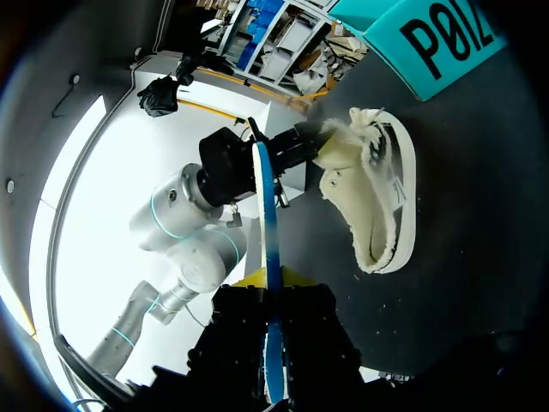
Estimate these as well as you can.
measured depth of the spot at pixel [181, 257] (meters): 0.25
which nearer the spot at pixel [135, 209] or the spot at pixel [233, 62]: spot at pixel [135, 209]
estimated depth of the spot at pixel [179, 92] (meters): 1.60
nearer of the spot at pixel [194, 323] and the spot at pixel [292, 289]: spot at pixel [292, 289]
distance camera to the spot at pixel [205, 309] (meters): 1.32
